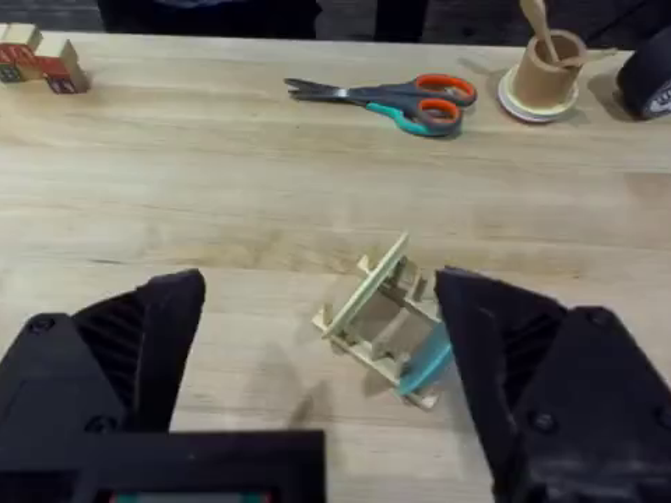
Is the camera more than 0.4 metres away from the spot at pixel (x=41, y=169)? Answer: Yep.
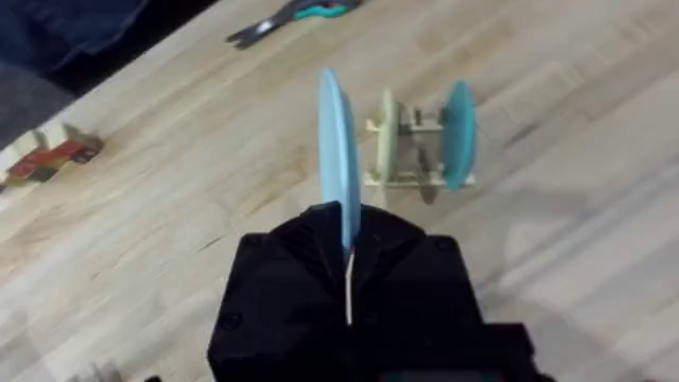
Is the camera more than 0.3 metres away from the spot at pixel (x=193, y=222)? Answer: Yep.
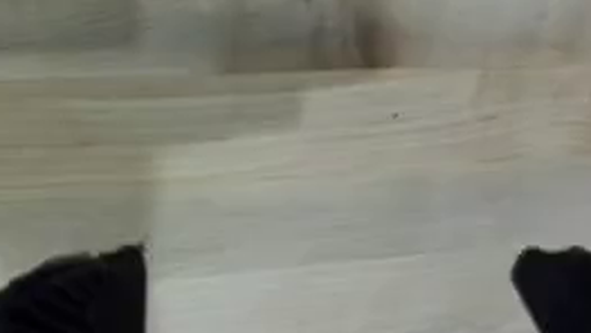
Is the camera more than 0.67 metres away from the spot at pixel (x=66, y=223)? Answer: Nope.
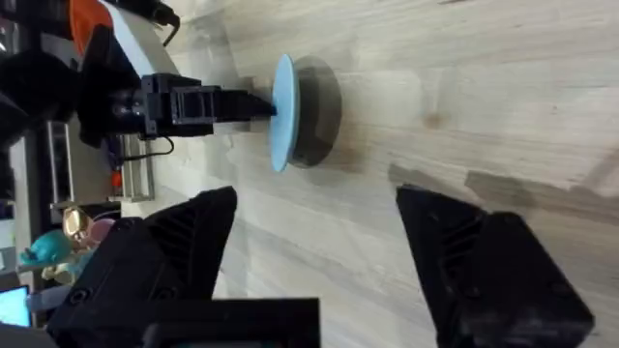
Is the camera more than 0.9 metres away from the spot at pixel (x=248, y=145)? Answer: Nope.
